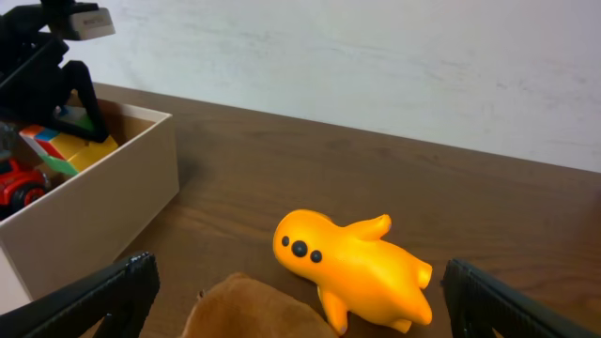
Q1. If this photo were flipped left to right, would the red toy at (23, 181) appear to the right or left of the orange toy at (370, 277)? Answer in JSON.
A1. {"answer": "right"}

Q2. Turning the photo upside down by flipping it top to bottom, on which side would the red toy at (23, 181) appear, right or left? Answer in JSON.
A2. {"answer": "left"}

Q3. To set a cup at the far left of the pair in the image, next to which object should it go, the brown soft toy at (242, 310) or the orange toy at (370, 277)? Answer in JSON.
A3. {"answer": "the brown soft toy"}

